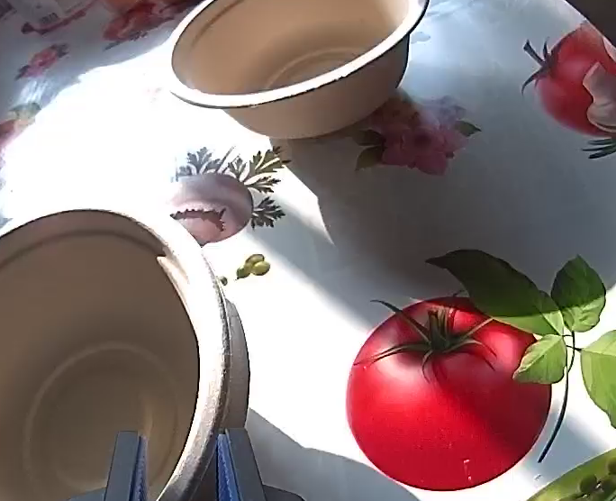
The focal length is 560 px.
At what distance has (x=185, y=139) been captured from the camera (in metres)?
0.29

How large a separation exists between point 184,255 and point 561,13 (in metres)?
0.24

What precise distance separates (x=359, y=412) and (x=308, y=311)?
4.6cm

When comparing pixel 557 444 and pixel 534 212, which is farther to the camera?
pixel 534 212

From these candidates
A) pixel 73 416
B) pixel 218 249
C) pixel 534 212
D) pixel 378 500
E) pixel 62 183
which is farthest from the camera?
pixel 62 183

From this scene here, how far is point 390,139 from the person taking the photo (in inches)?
9.87

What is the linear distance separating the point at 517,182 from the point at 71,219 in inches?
6.80

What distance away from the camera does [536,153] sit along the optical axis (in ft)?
0.73

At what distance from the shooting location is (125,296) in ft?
0.59

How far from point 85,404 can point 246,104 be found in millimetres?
128

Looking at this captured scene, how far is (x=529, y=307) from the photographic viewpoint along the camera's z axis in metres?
0.18

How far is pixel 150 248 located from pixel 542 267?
138 mm

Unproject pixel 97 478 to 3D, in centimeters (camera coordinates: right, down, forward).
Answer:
(-6.8, 7.7, 16.5)

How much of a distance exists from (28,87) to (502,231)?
0.39m

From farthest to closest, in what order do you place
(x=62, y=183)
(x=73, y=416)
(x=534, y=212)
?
(x=62, y=183), (x=534, y=212), (x=73, y=416)

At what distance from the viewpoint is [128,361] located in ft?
0.60

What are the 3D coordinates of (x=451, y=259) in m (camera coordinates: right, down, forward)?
(0.054, 0.003, 0.204)

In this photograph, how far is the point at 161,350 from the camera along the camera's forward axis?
178 millimetres

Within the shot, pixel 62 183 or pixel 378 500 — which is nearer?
pixel 378 500

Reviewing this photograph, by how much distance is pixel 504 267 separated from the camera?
196 mm

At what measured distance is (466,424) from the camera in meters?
0.17

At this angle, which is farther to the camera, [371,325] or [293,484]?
[371,325]

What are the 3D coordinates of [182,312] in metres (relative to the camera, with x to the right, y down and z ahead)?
(-0.039, 0.019, 0.170)
